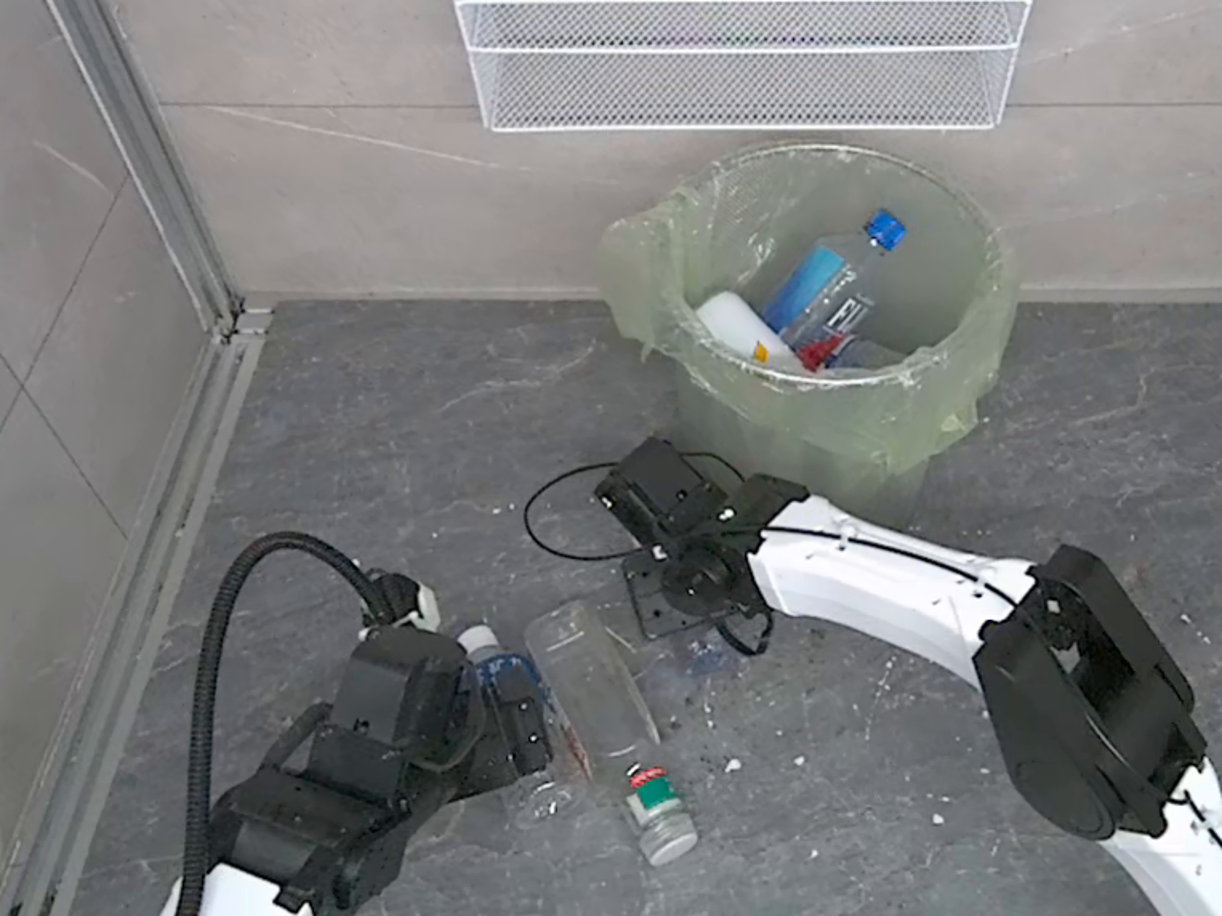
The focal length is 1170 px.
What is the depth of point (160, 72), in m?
1.053
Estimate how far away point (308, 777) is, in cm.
62.1
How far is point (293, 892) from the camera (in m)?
0.537
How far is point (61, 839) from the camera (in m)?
0.900
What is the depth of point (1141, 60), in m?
1.044
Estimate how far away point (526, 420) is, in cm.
113.4
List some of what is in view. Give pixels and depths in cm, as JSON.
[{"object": "white wire mesh shelf", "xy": [562, 39], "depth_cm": 95.2}]
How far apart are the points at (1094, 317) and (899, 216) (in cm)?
34.5
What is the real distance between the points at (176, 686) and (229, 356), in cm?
38.5
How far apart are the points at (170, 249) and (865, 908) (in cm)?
89.5
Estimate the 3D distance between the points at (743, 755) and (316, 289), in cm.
68.8
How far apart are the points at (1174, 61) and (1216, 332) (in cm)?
30.4
